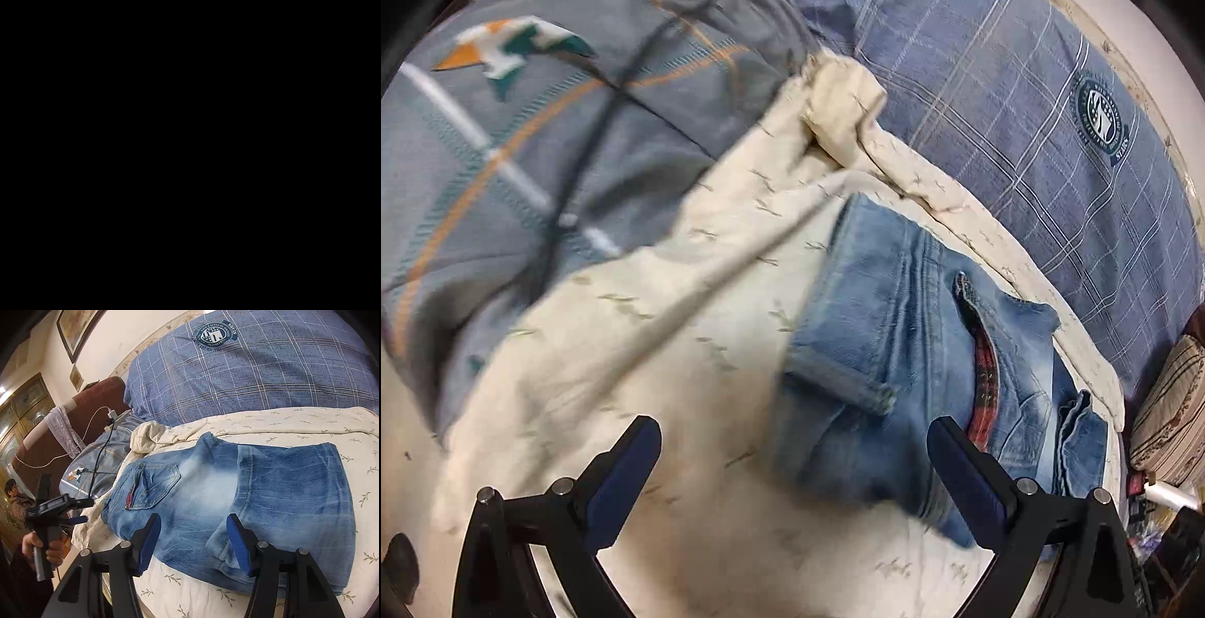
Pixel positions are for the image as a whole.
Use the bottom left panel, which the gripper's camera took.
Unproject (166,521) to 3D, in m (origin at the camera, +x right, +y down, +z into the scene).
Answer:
(-0.036, 0.062, 0.193)

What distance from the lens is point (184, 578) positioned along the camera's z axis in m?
0.145

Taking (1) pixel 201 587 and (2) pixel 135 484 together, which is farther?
(2) pixel 135 484

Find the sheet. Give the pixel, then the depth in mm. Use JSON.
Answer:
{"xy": [308, 423], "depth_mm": 220}

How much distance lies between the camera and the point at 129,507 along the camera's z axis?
23.8cm

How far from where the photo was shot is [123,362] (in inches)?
29.36

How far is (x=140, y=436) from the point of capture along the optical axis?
456 mm

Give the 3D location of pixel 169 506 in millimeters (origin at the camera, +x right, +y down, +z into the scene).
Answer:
(-33, 42, 204)

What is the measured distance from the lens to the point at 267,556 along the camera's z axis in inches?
2.48

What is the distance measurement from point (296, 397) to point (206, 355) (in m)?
0.307

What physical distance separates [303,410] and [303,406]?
0.98 inches

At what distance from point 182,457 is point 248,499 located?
16.2cm

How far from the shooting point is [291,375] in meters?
0.246

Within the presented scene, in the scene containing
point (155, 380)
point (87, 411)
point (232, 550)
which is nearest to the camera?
point (232, 550)

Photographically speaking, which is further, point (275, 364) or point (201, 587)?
point (275, 364)

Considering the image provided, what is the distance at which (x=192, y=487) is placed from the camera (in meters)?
0.217

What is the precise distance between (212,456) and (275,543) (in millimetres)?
180

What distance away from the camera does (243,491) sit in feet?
0.575
